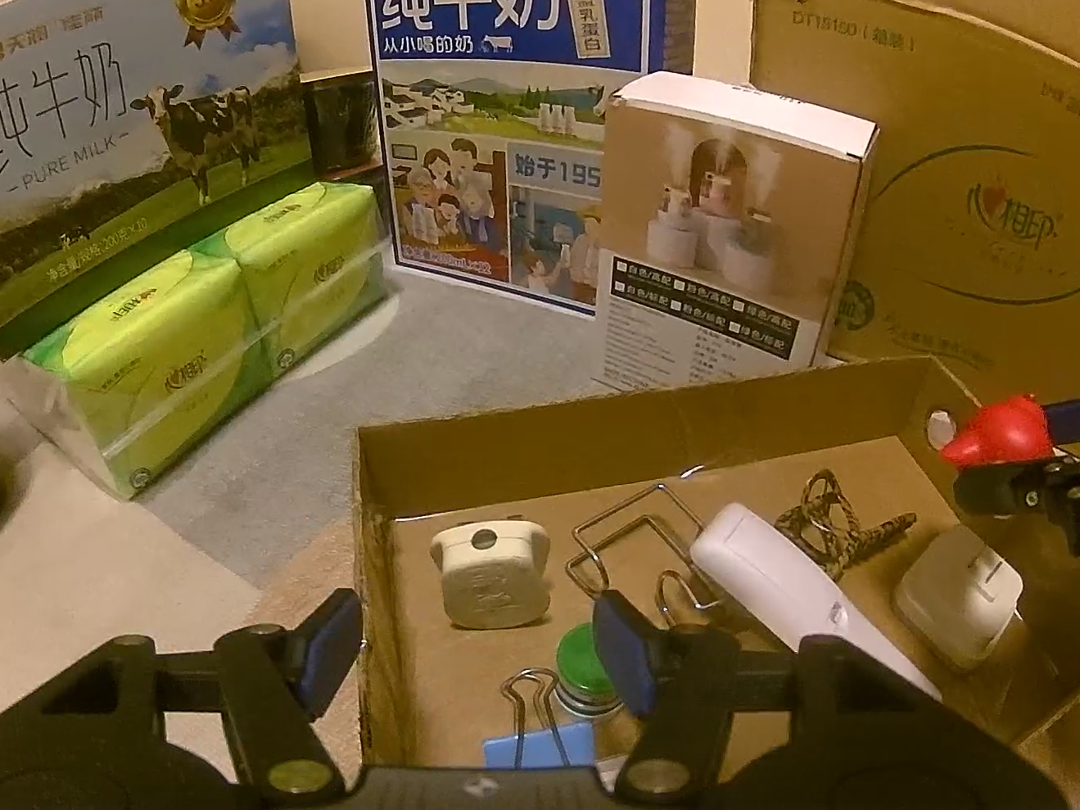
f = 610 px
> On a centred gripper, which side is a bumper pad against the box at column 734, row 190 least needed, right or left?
left
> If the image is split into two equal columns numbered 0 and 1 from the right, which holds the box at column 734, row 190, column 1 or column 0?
column 0
